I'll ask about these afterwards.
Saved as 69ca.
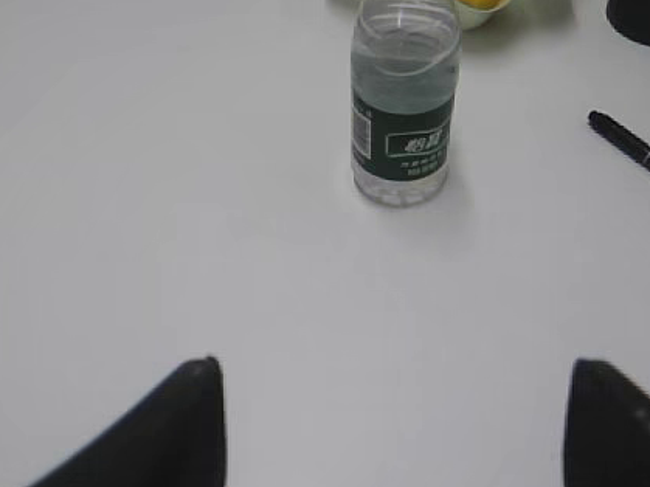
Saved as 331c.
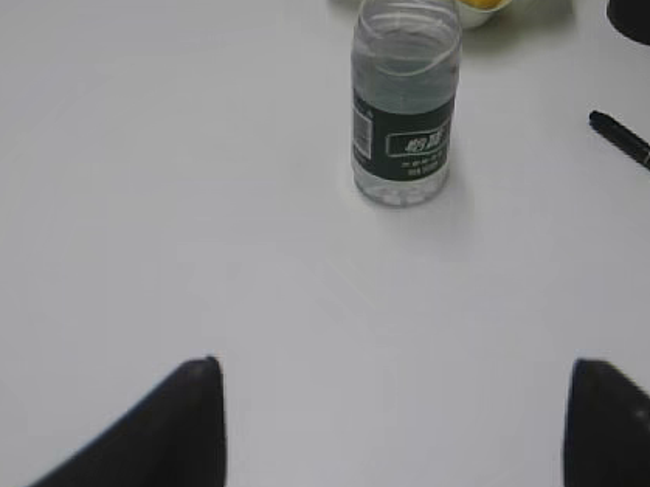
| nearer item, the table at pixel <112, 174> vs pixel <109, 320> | pixel <109, 320> |
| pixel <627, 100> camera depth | 512 millimetres |
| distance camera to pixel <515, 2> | 550 millimetres |
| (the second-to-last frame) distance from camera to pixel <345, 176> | 477 millimetres |
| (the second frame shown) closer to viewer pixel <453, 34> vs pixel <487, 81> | pixel <453, 34> |
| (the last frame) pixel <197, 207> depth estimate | 465 millimetres |
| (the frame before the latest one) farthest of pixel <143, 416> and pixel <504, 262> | pixel <504, 262> |
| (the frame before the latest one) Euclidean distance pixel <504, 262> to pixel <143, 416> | 354 millimetres |
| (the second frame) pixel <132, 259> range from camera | 442 millimetres |
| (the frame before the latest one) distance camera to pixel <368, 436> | 371 millimetres |
